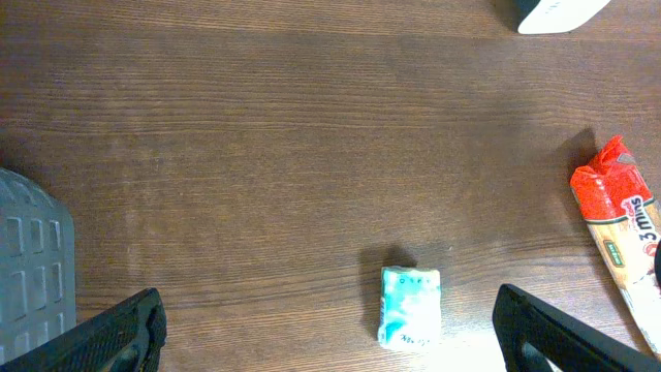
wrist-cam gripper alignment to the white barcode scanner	Right: 24.3 cm and up: 8.1 cm
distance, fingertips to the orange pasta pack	40.1 cm
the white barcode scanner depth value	37.1 cm
